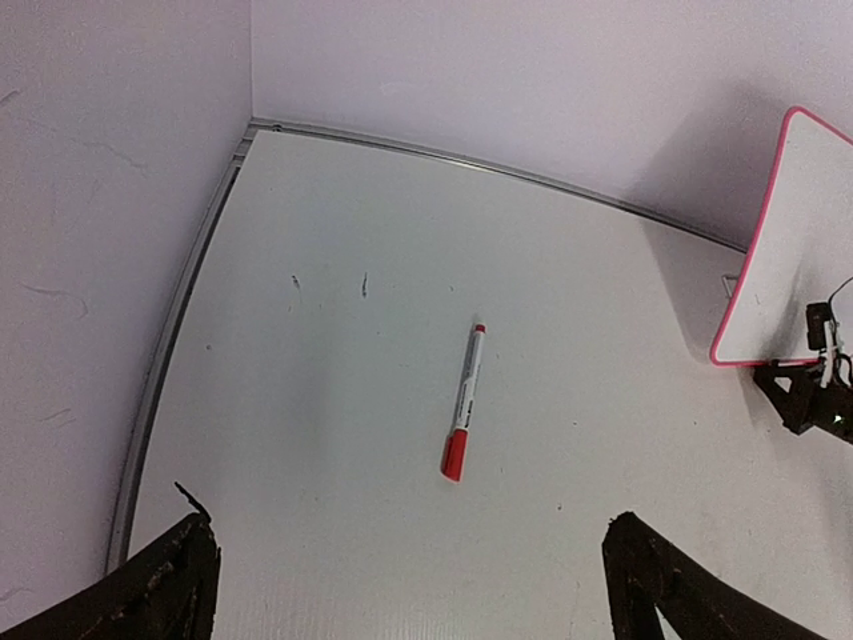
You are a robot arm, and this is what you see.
Prompt: Which lateral side of the small red marker cap at pixel <455, 454>, as seen in the photo, are the fingertips on?
Response: Left

Prompt: Which horizontal side of the whiteboard at pixel <307, 410> does the robot's hand occupy in the photo?
Response: Right

